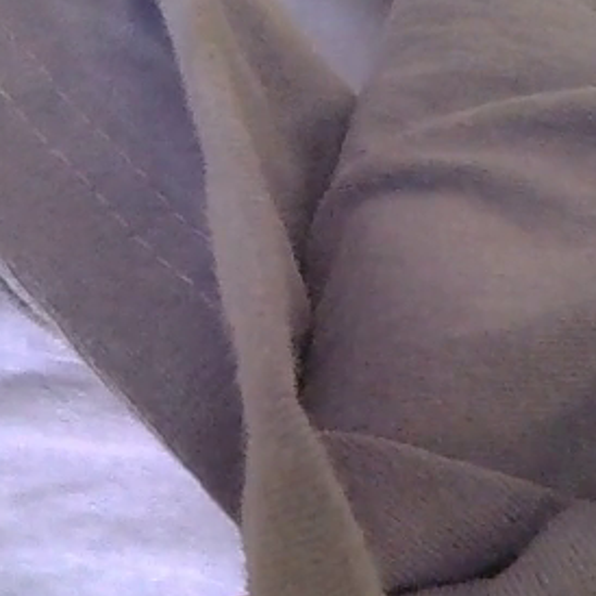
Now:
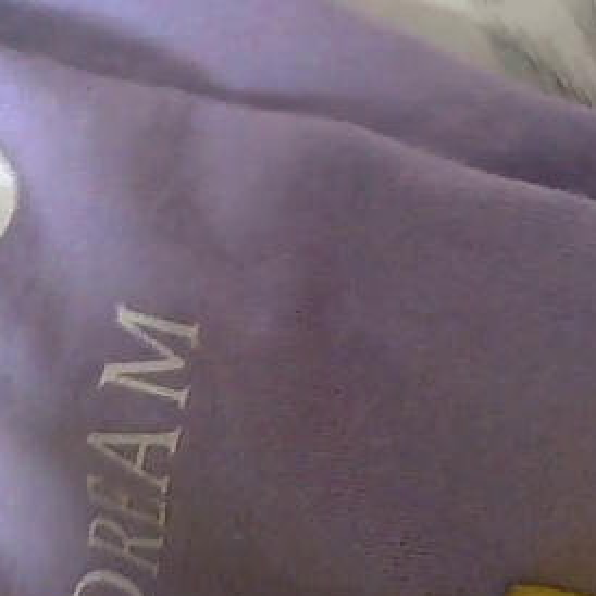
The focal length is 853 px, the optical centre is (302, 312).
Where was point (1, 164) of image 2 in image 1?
out of view
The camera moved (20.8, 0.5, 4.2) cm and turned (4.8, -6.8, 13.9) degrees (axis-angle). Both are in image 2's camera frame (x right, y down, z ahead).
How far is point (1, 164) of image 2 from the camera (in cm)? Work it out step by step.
Match in image 1: out of view, so can't triangulate
Depth by eye ≈ 10.1 cm
